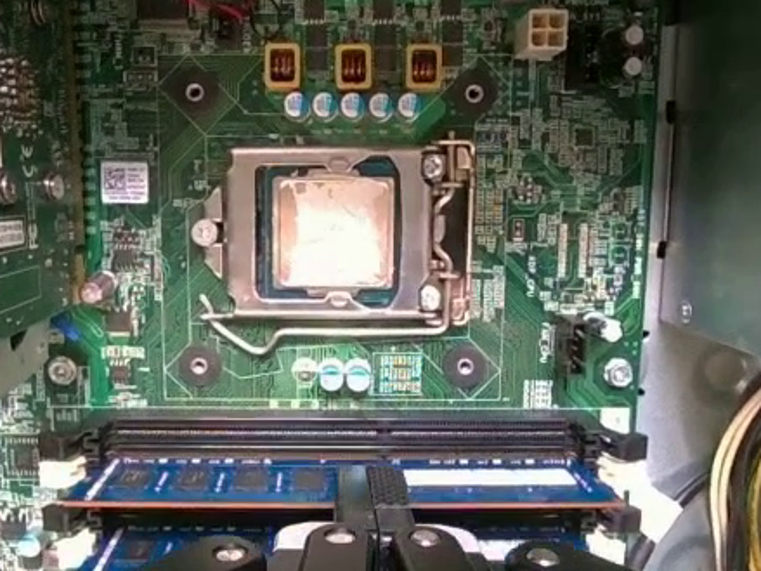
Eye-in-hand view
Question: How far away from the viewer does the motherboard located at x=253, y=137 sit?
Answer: Roughly 18.6 cm from the viewpoint.

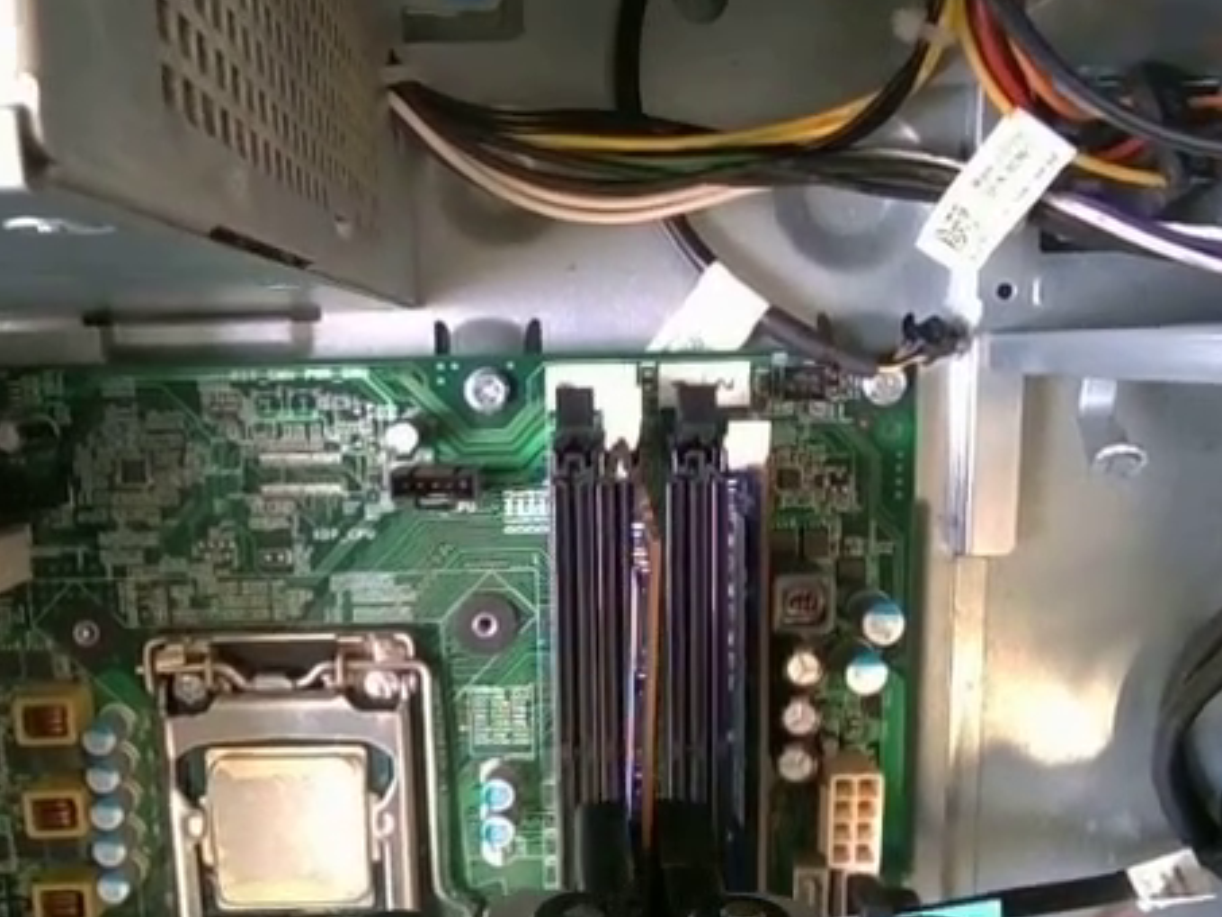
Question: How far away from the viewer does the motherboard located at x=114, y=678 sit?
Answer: Roughly 20.1 cm from the viewpoint.

